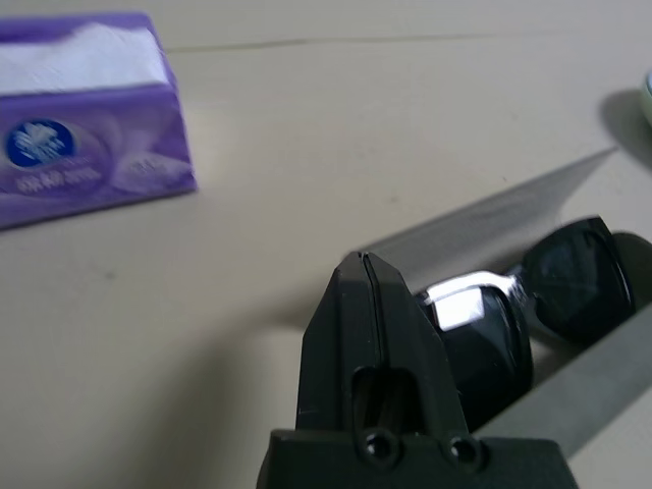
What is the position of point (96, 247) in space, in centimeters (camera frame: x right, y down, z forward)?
(-11.1, -0.1, 19.3)

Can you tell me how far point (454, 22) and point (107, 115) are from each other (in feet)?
1.249

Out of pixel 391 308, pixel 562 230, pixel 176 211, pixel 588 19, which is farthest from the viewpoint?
pixel 588 19

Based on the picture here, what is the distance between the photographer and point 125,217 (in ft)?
0.678

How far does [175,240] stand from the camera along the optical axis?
20.0cm

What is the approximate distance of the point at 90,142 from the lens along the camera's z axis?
17.8 cm

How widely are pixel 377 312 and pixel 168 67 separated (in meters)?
0.161

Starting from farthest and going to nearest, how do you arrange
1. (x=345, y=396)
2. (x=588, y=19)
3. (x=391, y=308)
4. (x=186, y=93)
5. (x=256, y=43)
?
1. (x=588, y=19)
2. (x=256, y=43)
3. (x=186, y=93)
4. (x=391, y=308)
5. (x=345, y=396)

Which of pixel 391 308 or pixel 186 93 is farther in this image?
pixel 186 93

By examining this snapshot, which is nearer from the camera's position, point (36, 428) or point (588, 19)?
point (36, 428)

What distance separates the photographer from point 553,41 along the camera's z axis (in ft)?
1.341

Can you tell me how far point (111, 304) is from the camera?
0.572 feet

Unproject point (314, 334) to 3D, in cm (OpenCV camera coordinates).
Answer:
(-0.2, 1.9, 8.7)

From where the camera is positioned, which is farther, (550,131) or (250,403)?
(550,131)

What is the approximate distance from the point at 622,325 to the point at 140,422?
0.611 ft

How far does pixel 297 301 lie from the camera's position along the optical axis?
0.184 m

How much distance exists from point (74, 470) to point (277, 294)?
0.317ft

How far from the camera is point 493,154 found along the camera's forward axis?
0.270 meters

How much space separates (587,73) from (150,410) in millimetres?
441

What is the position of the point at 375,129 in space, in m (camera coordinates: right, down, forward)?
(0.035, -0.083, 0.278)

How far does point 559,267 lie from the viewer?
0.568ft

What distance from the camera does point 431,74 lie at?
0.338 m

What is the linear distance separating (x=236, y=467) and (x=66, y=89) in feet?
0.530
